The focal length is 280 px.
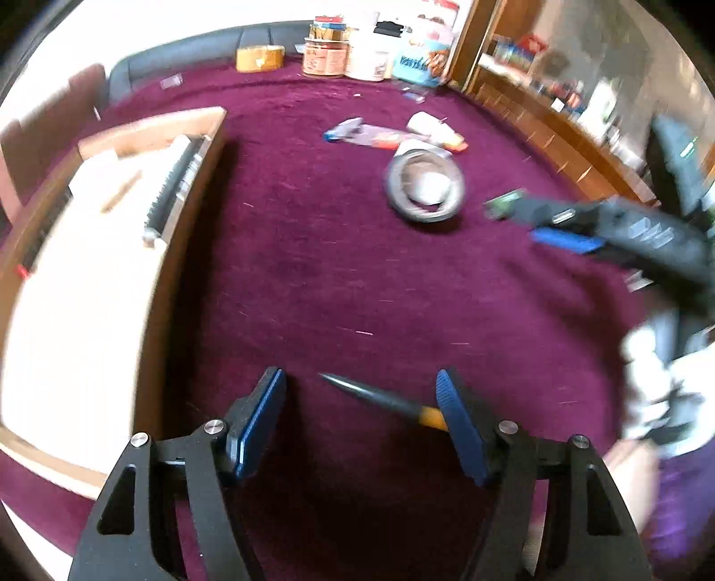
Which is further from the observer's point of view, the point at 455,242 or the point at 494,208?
the point at 494,208

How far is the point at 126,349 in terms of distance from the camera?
106mm

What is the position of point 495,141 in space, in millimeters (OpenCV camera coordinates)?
(214, -253, 339)

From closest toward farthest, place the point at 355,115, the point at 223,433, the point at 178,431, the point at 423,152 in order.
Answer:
the point at 223,433 → the point at 178,431 → the point at 423,152 → the point at 355,115

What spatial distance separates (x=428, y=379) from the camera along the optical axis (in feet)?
0.442

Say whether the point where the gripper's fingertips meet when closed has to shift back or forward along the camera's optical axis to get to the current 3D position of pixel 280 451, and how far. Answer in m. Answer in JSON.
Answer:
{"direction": "back", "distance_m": 0.026}

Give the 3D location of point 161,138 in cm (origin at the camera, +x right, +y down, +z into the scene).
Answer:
(-19.9, -16.5, 18.5)

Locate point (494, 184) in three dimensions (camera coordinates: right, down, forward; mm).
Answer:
(149, -129, 255)

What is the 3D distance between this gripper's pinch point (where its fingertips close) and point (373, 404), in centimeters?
1.7

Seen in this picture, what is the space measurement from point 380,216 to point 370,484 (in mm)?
167

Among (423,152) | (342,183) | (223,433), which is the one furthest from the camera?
(342,183)

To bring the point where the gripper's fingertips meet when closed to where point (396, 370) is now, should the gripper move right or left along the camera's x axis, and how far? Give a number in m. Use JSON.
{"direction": "right", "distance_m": 0.019}

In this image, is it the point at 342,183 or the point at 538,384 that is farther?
the point at 342,183

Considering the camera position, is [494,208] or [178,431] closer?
[178,431]

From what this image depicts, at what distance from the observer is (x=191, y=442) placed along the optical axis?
63mm

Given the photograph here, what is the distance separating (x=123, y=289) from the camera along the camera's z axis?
4.78 inches

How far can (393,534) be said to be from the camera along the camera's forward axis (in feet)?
0.301

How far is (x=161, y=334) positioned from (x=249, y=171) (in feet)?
0.495

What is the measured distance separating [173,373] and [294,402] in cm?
6.3

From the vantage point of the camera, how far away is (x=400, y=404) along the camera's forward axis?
124 millimetres

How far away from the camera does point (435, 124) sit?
261 mm

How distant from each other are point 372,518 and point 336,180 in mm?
223

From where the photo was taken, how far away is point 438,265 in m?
0.175

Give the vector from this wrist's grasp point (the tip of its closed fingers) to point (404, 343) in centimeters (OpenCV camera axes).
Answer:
(2.4, -1.3, 1.2)

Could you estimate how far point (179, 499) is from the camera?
0.272 feet

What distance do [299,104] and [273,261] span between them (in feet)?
0.880

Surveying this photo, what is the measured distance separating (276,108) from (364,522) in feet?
1.308
